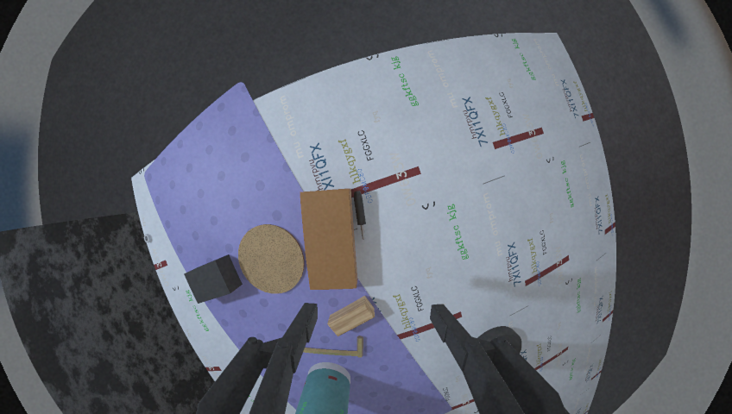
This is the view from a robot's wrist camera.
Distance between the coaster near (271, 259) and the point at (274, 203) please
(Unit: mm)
Somewhere around 71 mm.
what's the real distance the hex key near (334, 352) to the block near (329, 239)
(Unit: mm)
It comes to 170 mm.
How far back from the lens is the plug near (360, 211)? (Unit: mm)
283 mm or so.
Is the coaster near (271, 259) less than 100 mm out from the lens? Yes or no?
no
